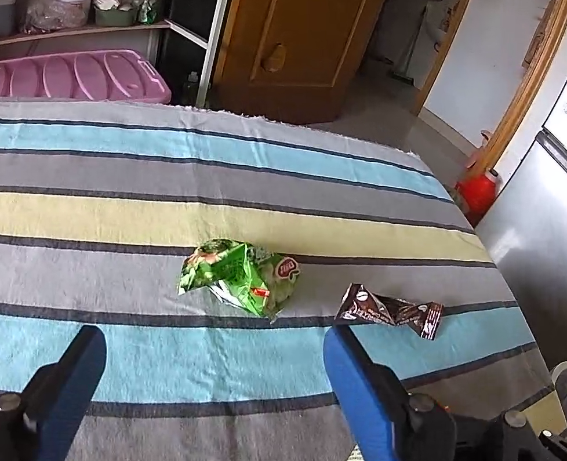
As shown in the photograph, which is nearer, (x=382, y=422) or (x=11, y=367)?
(x=382, y=422)

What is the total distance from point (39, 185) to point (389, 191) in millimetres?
338

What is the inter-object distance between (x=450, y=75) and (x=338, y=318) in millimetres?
2619

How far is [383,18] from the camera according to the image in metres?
2.788

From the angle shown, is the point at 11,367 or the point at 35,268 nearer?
the point at 11,367

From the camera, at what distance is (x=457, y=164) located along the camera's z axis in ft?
6.895

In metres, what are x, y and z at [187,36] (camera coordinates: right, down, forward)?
(-0.275, -0.615, 0.973)

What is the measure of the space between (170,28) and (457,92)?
2052 millimetres

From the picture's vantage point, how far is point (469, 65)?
2.082 metres

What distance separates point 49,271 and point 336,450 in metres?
0.193

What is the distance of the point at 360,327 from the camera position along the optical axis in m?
0.231

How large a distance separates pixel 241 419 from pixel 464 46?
2711mm

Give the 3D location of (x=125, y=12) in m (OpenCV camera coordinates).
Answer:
(-0.457, -0.692, 0.882)

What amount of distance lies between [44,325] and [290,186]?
0.751 ft

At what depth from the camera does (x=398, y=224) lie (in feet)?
1.104

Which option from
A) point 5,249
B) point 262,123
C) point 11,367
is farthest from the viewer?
point 262,123

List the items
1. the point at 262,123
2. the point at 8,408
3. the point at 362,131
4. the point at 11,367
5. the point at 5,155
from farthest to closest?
1. the point at 362,131
2. the point at 262,123
3. the point at 5,155
4. the point at 11,367
5. the point at 8,408

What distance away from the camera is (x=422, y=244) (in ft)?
1.077

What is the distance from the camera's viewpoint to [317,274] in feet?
0.828

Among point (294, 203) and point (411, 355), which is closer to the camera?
point (411, 355)

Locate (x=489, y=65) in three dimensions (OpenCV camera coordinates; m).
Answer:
(1.469, -1.095, 1.967)

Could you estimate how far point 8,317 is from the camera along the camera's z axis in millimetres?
145

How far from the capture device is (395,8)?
2.795 m
